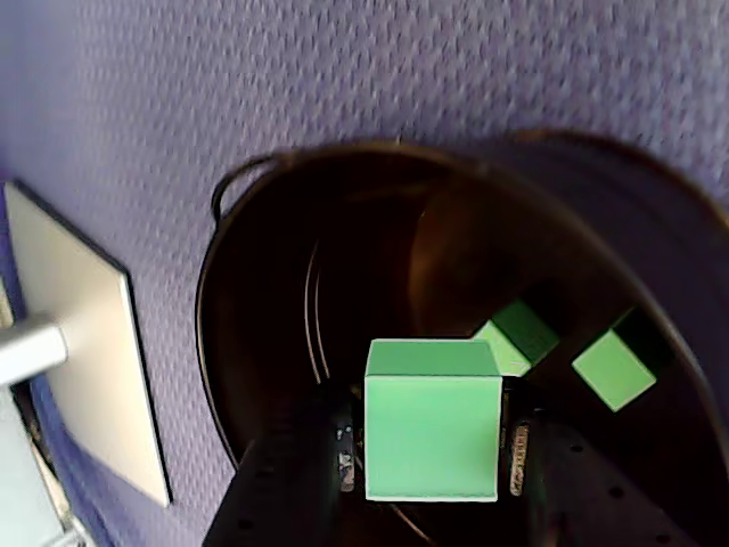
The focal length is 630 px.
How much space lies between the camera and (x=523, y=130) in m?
0.204

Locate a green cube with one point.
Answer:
[431, 421]

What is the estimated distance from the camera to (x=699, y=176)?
176 mm

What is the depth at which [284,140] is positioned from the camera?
0.847ft

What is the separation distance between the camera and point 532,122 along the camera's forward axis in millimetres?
202
